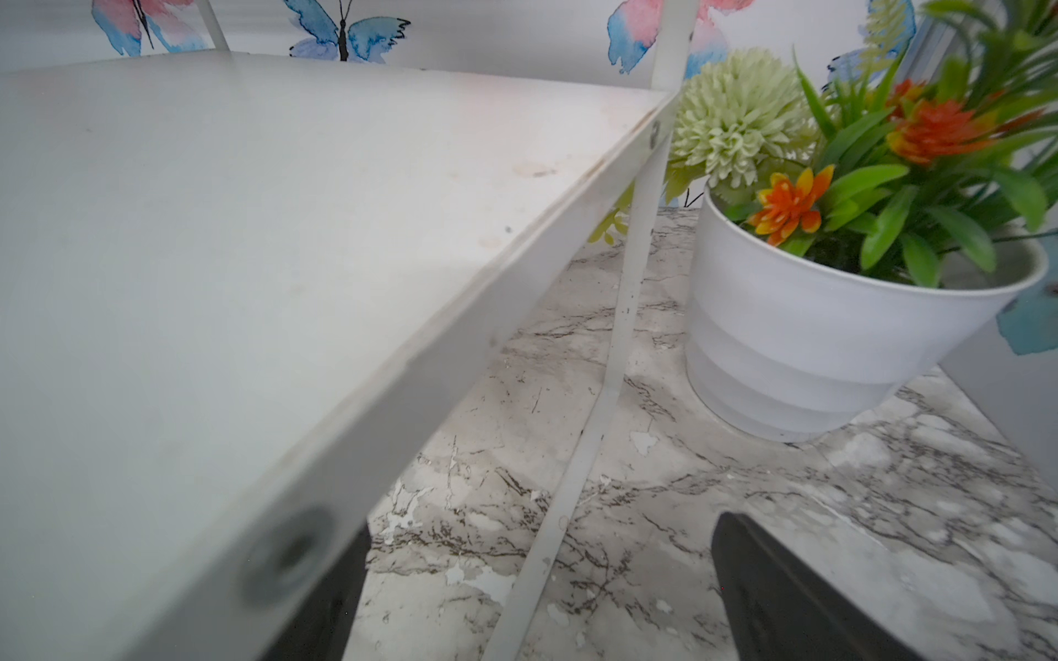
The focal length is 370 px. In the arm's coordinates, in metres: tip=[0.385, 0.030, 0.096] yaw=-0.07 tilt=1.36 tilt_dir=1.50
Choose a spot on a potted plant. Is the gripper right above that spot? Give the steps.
Potted plant: at (938, 191)
Spot straight below the gripper: (532, 645)
Error right in the picture ≈ 0.151 m
Error up in the picture ≈ 0.096 m
Picture right, in the arm's axes = (cos(yaw), sin(yaw)) = (cos(-0.07), sin(-0.07)) = (0.998, -0.070)
Picture up, in the arm's axes = (-sin(yaw), cos(yaw)) = (0.070, 0.998)
Move = error right * picture right + error up * picture up = 0.151 * (0.998, -0.070) + 0.096 * (0.070, 0.998) = (0.157, 0.085) m
Target = tip + move = (0.385, 0.030) + (0.157, 0.085) = (0.542, 0.115) m
Length of the move = sqrt(0.157^2 + 0.085^2) = 0.179 m
Lined up (within 0.02 m)? 0.179 >= 0.02, so no
